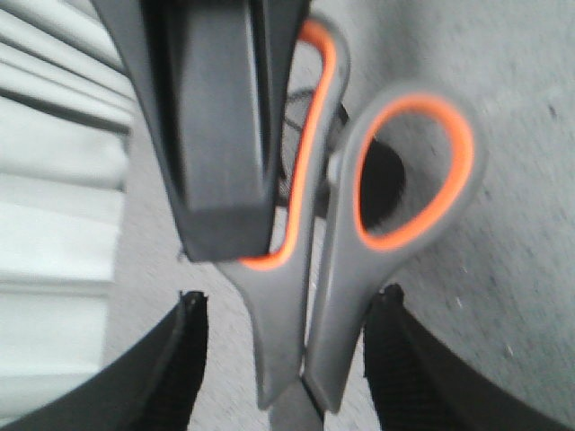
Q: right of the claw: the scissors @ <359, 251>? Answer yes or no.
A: Yes.
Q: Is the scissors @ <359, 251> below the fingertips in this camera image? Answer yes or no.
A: No.
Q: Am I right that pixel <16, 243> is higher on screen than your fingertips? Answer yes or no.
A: Yes.
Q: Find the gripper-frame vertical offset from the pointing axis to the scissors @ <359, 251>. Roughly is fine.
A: Shift 2 cm up to line up.
